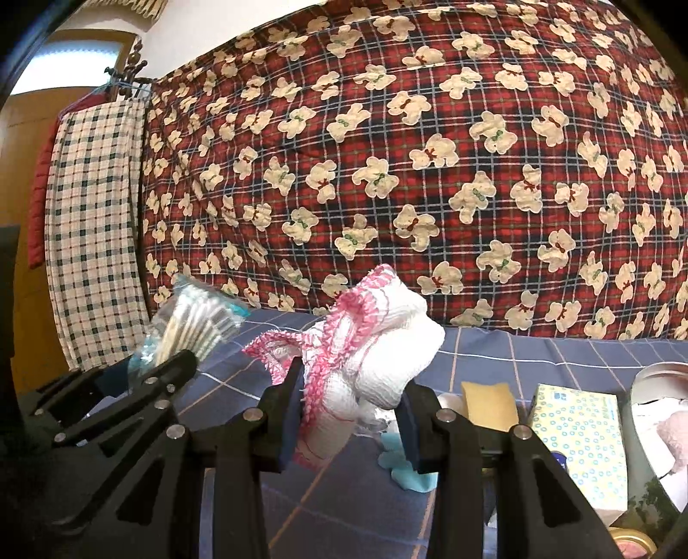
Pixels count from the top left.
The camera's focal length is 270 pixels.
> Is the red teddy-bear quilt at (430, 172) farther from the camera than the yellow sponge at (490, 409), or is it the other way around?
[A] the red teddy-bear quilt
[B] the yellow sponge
A
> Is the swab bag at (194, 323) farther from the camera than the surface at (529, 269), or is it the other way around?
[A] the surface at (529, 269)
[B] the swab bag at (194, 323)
A
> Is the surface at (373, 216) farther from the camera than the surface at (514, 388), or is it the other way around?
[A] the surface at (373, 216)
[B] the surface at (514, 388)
A
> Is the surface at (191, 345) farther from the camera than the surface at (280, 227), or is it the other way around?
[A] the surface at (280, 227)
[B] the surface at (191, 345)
A
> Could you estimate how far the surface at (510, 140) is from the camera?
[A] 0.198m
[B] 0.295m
B
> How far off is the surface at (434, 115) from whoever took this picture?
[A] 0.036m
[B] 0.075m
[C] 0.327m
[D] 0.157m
C
